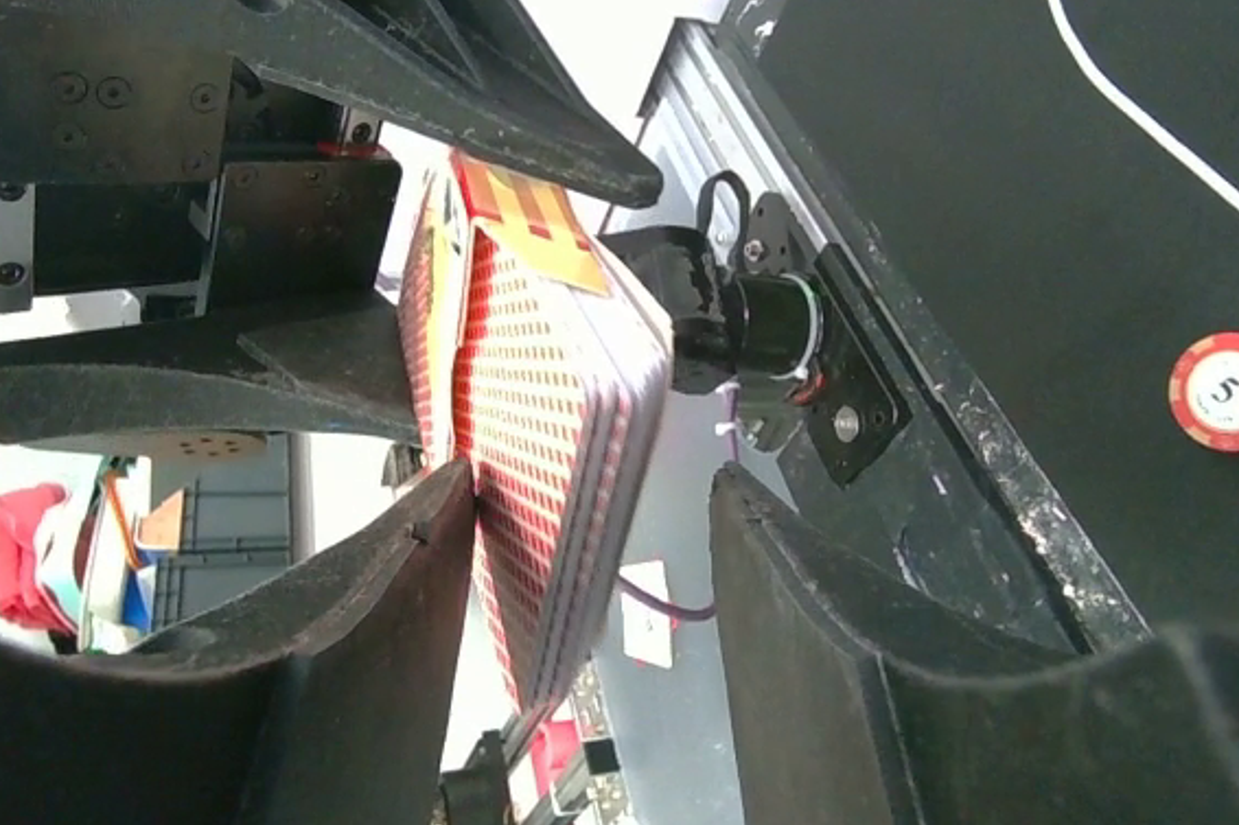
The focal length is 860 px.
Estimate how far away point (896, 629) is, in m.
0.077
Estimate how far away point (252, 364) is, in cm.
19.7
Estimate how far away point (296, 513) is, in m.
2.500
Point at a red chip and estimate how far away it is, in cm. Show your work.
Position in the image: (1233, 390)
Opposite edges: (1233, 333), (1233, 451)
Size in pixels = 451 − 333 = 118 px
Real size ≈ 4.0 cm
Distance = focal length × real size / size in pixels = 860 × 4.0 / 118 = 29.2 cm
